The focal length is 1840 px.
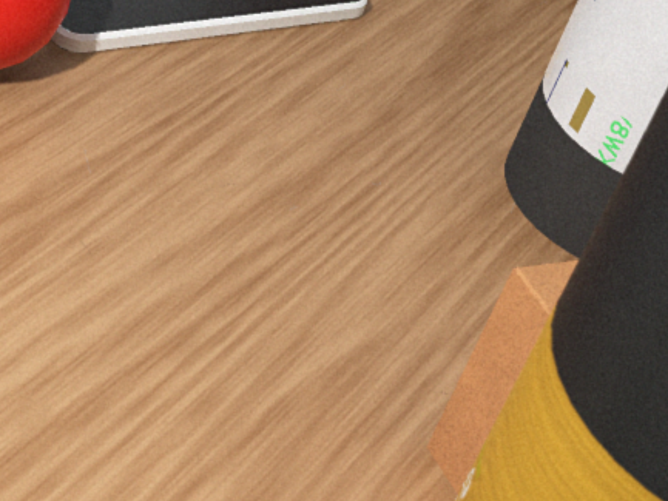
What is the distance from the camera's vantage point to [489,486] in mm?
380

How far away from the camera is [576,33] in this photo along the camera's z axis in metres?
0.644

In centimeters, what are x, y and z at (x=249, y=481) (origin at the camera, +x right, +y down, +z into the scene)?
(-2.4, 6.7, 52.8)

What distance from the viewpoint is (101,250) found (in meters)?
0.586

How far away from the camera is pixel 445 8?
0.771 metres

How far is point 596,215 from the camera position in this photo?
2.136 feet

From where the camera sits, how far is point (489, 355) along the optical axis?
529 mm

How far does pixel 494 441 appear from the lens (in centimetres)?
38.5

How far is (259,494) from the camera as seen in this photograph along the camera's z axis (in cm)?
52.6

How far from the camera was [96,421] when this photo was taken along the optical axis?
528 millimetres
